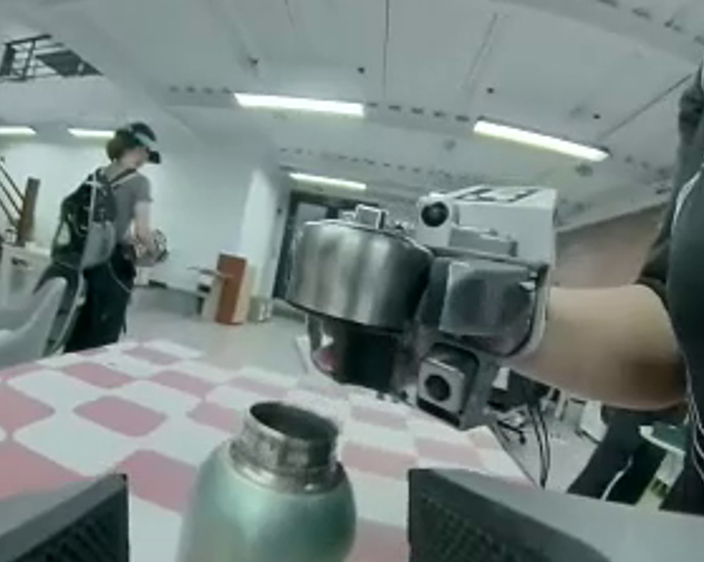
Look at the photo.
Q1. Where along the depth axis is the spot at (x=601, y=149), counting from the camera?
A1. 3.10 m

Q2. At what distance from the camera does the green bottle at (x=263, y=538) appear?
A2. 0.12 m

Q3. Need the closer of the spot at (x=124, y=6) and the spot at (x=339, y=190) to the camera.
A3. the spot at (x=124, y=6)

